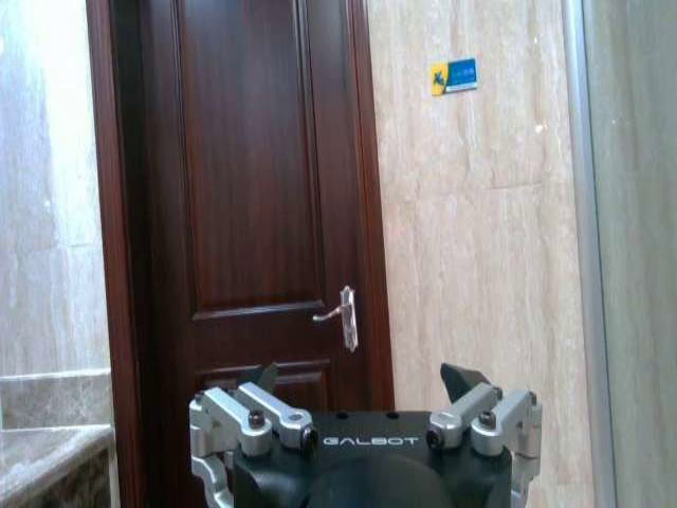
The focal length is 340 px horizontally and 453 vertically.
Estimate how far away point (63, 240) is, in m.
1.034
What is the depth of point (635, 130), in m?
0.852
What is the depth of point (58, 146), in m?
1.042
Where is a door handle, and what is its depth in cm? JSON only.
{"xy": [346, 309], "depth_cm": 101.5}
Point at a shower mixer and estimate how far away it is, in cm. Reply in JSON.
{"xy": [264, 452], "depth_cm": 12.3}
